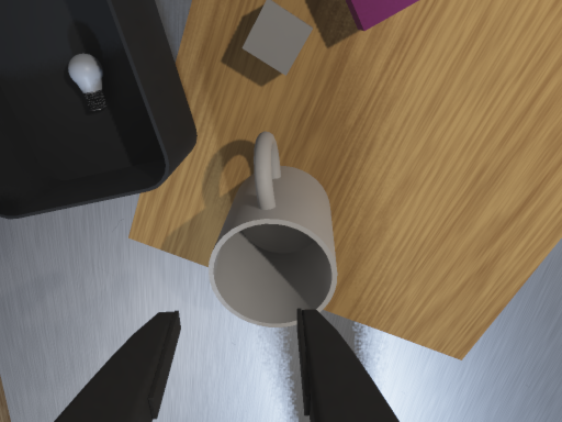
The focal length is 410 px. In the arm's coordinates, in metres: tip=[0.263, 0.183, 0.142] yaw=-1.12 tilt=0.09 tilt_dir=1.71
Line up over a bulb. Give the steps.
Bulb: at (88, 79)
Where the gripper would land: (270, 183)
Offset right in the image ~ -0.120 m
Offset up in the image ~ 0.047 m
Image right, in the arm's axes = (cos(yaw), sin(yaw)) = (cos(-1.12), sin(-1.12)) = (0.436, -0.900)
Image up, in the arm's axes = (-sin(yaw), cos(yaw)) = (0.900, 0.436)
Move = offset right * image right + offset up * image up = -0.120 * (0.436, -0.900) + 0.047 * (0.900, 0.436) = (-0.010, 0.128) m
Target = tip + move = (0.263, 0.183) + (-0.010, 0.128) = (0.253, 0.311) m
Distance to move = sqrt((-0.010)**2 + 0.128**2) = 0.128 m
Lined up to begin with (within 0.02 m)? 0.128 >= 0.02, so no
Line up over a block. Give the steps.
Block: at (277, 36)
Where the gripper would land: (270, 183)
Offset right in the image ~ 0.000 m
Offset up in the image ~ 0.072 m
Image right, in the arm's axes = (cos(yaw), sin(yaw)) = (cos(-1.12), sin(-1.12)) = (0.436, -0.900)
Image up, in the arm's axes = (-sin(yaw), cos(yaw)) = (0.900, 0.436)
Move = offset right * image right + offset up * image up = 0.000 * (0.436, -0.900) + 0.072 * (0.900, 0.436) = (0.065, 0.031) m
Target = tip + move = (0.263, 0.183) + (0.065, 0.031) = (0.328, 0.214) m
Distance to move = sqrt(0.065**2 + 0.031**2) = 0.072 m
Lined up to begin with (within 0.02 m)? 0.072 >= 0.02, so no
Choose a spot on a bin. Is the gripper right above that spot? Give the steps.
Bin: at (58, 118)
Where the gripper would land: (270, 183)
Offset right in the image ~ -0.156 m
Offset up in the image ~ 0.018 m
Image right, in the arm's axes = (cos(yaw), sin(yaw)) = (cos(-1.12), sin(-1.12)) = (0.436, -0.900)
Image up, in the arm's axes = (-sin(yaw), cos(yaw)) = (0.900, 0.436)
Move = offset right * image right + offset up * image up = -0.156 * (0.436, -0.900) + 0.018 * (0.900, 0.436) = (-0.052, 0.148) m
Target = tip + move = (0.263, 0.183) + (-0.052, 0.148) = (0.211, 0.331) m
Distance to move = sqrt((-0.052)**2 + 0.148**2) = 0.157 m
Lined up (within 0.02 m)? 0.157 >= 0.02, so no
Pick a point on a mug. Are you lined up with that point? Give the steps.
Mug: at (274, 254)
Where the gripper would land: (270, 183)
Offset right in the image ~ -0.003 m
Offset up in the image ~ -0.086 m
Image right, in the arm's axes = (cos(yaw), sin(yaw)) = (cos(-1.12), sin(-1.12)) = (0.436, -0.900)
Image up, in the arm's axes = (-sin(yaw), cos(yaw)) = (0.900, 0.436)
Move = offset right * image right + offset up * image up = -0.003 * (0.436, -0.900) + (-0.086) * (0.900, 0.436) = (-0.079, -0.035) m
Target = tip + move = (0.263, 0.183) + (-0.079, -0.035) = (0.184, 0.148) m
Distance to move = sqrt((-0.079)**2 + (-0.035)**2) = 0.086 m
Lined up (within 0.02 m)? 0.086 >= 0.02, so no
